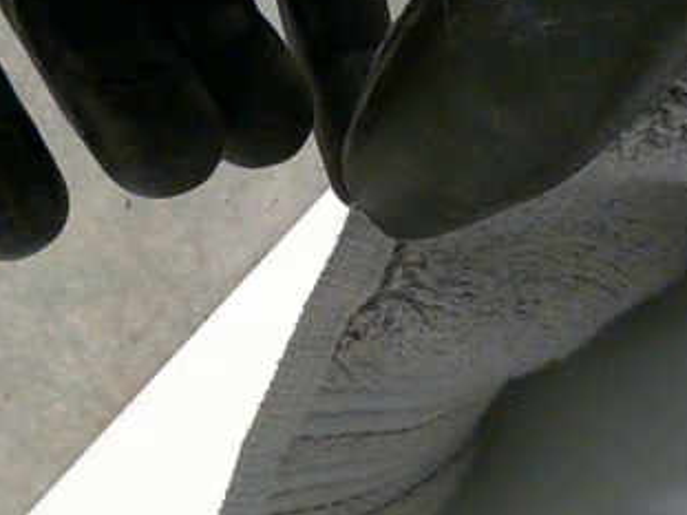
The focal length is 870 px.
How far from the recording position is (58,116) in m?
0.588

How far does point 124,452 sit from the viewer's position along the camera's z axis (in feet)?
1.787

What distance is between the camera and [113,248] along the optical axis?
23.97 inches

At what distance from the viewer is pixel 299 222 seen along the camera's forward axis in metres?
0.652

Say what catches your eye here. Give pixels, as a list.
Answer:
- towel [548,303]

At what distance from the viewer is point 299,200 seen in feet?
2.158

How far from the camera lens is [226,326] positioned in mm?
593

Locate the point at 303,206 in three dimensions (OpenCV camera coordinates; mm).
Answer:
(-31, -39, 659)

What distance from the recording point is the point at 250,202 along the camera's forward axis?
645mm

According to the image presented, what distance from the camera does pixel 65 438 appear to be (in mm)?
603
